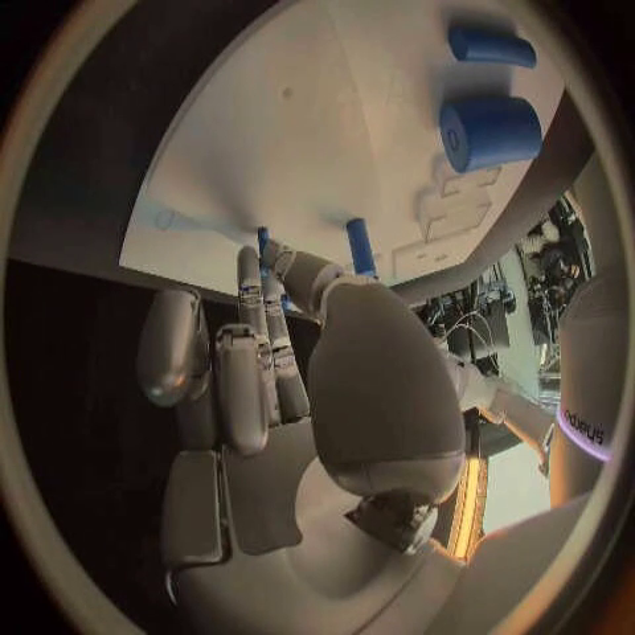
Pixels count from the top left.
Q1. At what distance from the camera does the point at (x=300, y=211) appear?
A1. 12.4 centimetres

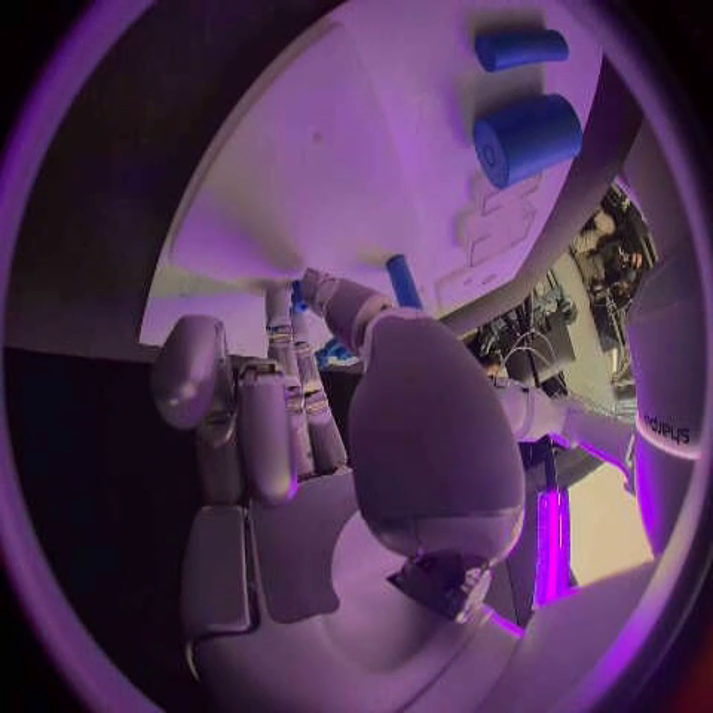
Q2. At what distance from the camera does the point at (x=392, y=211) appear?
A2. 11.3 centimetres

